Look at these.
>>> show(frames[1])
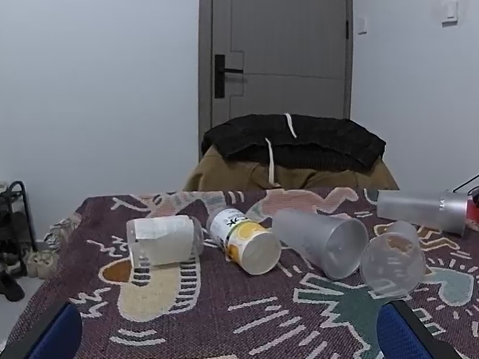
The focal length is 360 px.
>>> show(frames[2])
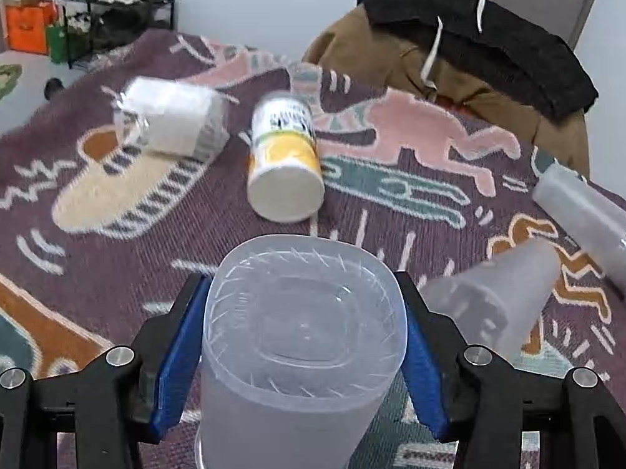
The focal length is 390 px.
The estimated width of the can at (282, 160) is 59 mm.
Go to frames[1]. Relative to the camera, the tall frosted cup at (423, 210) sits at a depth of 619 mm.
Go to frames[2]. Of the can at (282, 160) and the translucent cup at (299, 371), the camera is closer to the translucent cup.
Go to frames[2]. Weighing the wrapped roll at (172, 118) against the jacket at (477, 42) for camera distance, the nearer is the wrapped roll.
